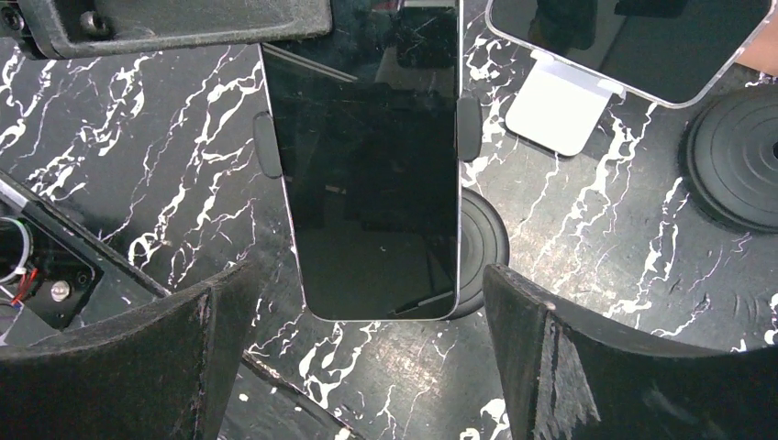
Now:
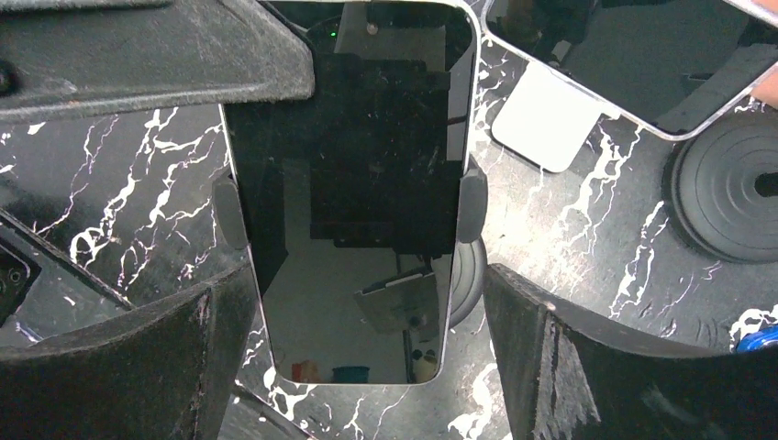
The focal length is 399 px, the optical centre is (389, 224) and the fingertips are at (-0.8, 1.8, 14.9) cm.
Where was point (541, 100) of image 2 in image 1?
[551, 92]
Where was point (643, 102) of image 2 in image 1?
[644, 74]
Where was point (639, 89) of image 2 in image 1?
[638, 61]
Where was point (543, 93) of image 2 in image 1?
[552, 86]
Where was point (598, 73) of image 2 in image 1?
[602, 54]
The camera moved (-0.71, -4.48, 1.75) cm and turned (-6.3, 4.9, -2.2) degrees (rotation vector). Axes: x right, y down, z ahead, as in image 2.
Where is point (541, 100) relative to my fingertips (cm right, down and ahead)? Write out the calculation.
Same point in image 1: (551, 92)
Lens distortion: small
Corrected for the turn = (551, 92) rotated by (6.3, -4.9, 2.2) degrees = (524, 52)
Shift in y = 52 - 100 = -48 px
Pixels from centre = 52 - 224 = -172 px
Depth = (focal length * move down - pixels from centre * move ahead) / shift = (399 * (-4.48) - (-172) * 1.75) / (-48) = (-1787.52 - (-301)) / (-48) = -1486.52 / (-48) = 31.0 cm
Right of the camera = (x - centre x) * depth / focal length = (541 - 389) * 31.0 / 399 = 11.8 cm
Down from the camera = (y - centre y) * depth / focal length = (100 - 224) * 31.0 / 399 = -9.6 cm
From the fingertips = (right, down, depth) - fingertips = (11.8, -9.6, 31.0) - (-0.8, 1.8, 14.9) = (12.6, -11.4, 16.1) cm
Is that point where the fingertips would close? no
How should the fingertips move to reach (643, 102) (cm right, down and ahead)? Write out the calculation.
Same point in image 1: (644, 74)
Lens distortion: small
Corrected for the turn = (644, 74) rotated by (6.3, -4.9, 2.2) degrees = (615, 40)
Shift in y = 40 - 102 = -62 px
Pixels from centre = 40 - 224 = -184 px
Depth = (focal length * move down - pixels from centre * move ahead) / shift = (399 * (-4.48) - (-184) * 1.75) / (-62) = (-1787.52 - (-322)) / (-62) = -1465.52 / (-62) = 23.6 cm
Right of the camera ~ 15.2 cm
Down from the camera ~ -7.3 cm
From the fingertips = (right, down, depth) - fingertips = (15.2, -7.3, 23.6) - (-0.8, 1.8, 14.9) = (16.0, -9.1, 8.7) cm
Is that point where the fingertips would close? no
